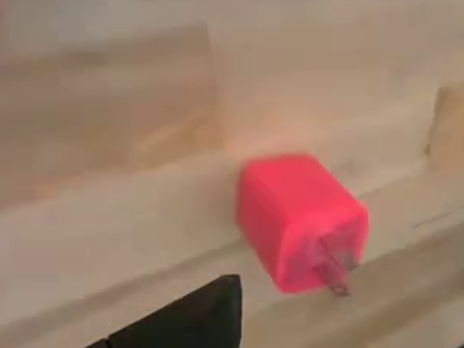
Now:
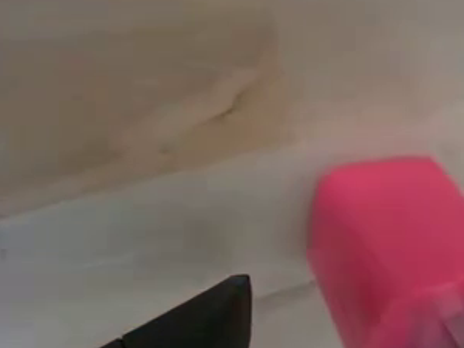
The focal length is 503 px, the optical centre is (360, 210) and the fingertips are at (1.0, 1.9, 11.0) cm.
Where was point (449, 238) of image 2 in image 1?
[319, 194]
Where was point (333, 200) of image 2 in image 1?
[252, 179]
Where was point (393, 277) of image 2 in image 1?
[289, 213]
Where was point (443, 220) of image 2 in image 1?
[316, 185]
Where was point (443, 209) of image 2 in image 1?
[316, 180]
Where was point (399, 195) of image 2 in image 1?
[292, 174]
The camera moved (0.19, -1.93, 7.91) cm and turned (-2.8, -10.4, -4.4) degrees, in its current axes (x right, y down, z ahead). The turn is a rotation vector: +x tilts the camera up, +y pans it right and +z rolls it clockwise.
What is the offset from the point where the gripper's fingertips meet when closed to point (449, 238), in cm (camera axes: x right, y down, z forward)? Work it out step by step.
In image 1: (319, 194)
Lens distortion: small
With the camera's turn undone = (319, 194) rotated by (2.8, 10.4, 4.4) degrees = (413, 170)
Parallax in y = 170 - 238 = -68 px
Pixels from centre = 170 - 210 = -40 px
Depth = (focal length * move down - pixels from centre * move ahead) / parallax = (503 * (-1.93) - (-40) * 7.91) / (-68) = (-970.79 - (-316.4)) / (-68) = -654.39 / (-68) = 9.6 cm
Right of the camera = (x - centre x) * depth / focal length = (449 - 360) * 9.6 / 503 = 1.7 cm
Down from the camera = (y - centre y) * depth / focal length = (238 - 210) * 9.6 / 503 = 0.5 cm
Offset = (right, down, depth) - fingertips = (1.7, 0.5, 9.6) - (1.0, 1.9, 11.0) = (0.7, -1.4, -1.4) cm
Between the fingers? maybe
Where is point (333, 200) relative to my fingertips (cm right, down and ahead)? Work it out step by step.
In image 1: (252, 179)
Lens distortion: small
With the camera's turn undone = (252, 179) rotated by (2.8, 10.4, 4.4) degrees = (348, 151)
Parallax in y = 151 - 200 = -49 px
Pixels from centre = 151 - 210 = -59 px
Depth = (focal length * move down - pixels from centre * move ahead) / parallax = (503 * (-1.93) - (-59) * 7.91) / (-49) = (-970.79 - (-466.69)) / (-49) = -504.1 / (-49) = 10.3 cm
Right of the camera = (x - centre x) * depth / focal length = (333 - 360) * 10.3 / 503 = -0.6 cm
Down from the camera = (y - centre y) * depth / focal length = (200 - 210) * 10.3 / 503 = -0.2 cm
Offset = (right, down, depth) - fingertips = (-0.6, -0.2, 10.3) - (1.0, 1.9, 11.0) = (-1.6, -2.1, -0.7) cm
Between the fingers? no
